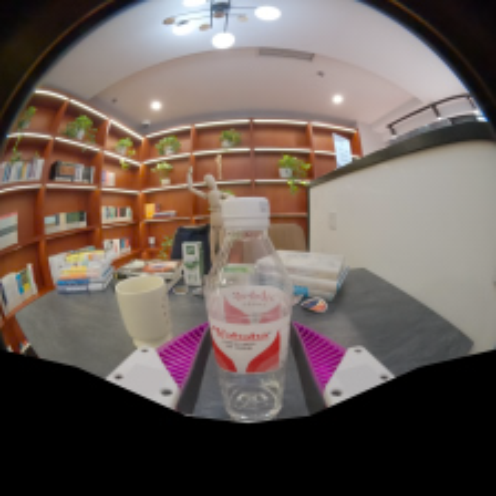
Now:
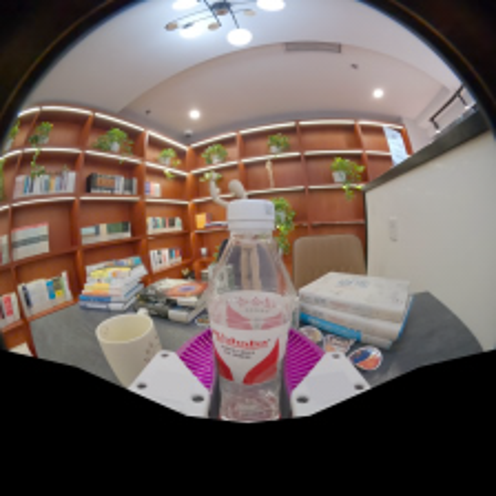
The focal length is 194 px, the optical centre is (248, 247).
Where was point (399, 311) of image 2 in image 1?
[335, 271]
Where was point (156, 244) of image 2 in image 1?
[108, 234]
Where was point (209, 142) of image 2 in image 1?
[164, 134]
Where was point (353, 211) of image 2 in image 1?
[296, 204]
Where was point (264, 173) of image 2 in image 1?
[213, 166]
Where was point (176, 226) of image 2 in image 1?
[126, 216]
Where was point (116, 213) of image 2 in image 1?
[74, 202]
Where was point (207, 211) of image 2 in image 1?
[156, 201]
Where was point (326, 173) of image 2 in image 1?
[273, 169]
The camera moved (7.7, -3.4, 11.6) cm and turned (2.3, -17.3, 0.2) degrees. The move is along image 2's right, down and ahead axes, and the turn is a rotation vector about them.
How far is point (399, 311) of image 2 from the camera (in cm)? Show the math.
Same point in image 1: (335, 271)
Lens distortion: too large to triangulate
Estimated depth ≈ 23.3 cm
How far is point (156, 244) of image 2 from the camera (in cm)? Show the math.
Same point in image 1: (108, 234)
Lens distortion: too large to triangulate
Estimated depth ≈ 225.0 cm
